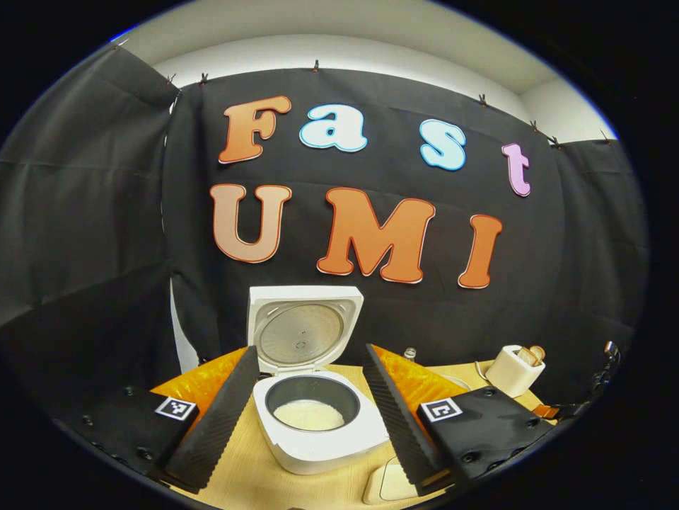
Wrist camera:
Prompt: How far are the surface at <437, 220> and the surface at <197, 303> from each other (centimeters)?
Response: 103.3cm

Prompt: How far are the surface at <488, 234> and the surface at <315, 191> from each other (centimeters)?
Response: 63.3cm

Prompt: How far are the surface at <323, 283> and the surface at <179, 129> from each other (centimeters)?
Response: 98.2cm

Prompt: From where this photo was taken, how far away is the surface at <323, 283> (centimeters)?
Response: 75.7cm

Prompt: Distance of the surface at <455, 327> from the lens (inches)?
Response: 30.1in

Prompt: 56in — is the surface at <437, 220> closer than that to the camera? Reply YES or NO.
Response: YES

